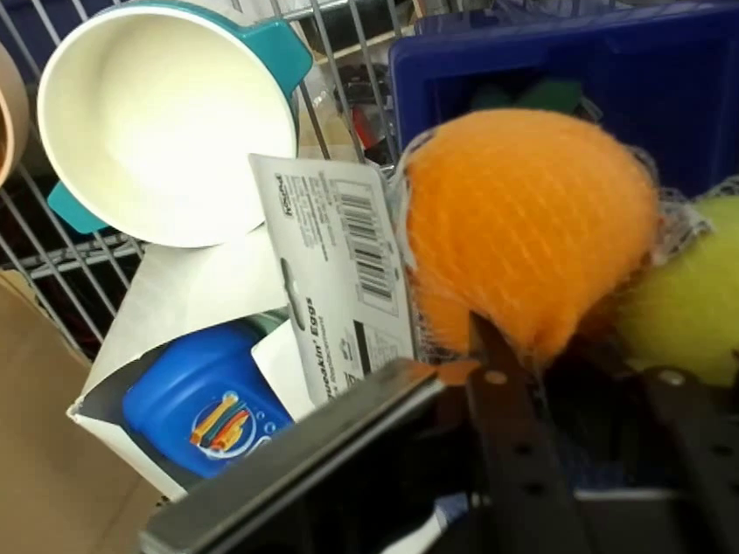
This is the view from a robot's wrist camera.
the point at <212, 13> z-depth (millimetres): 297
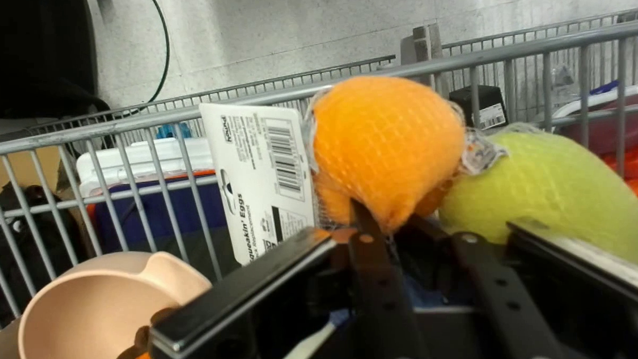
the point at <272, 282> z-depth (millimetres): 103
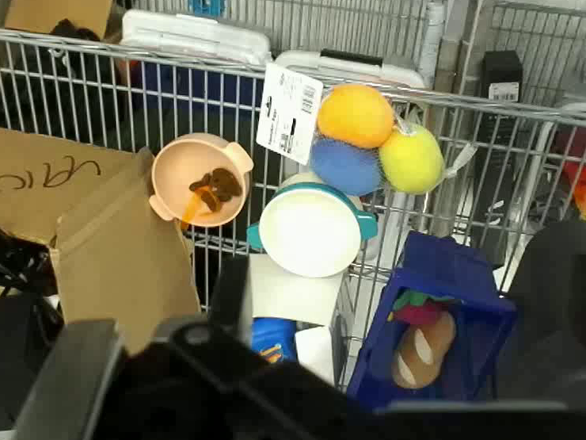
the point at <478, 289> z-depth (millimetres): 617
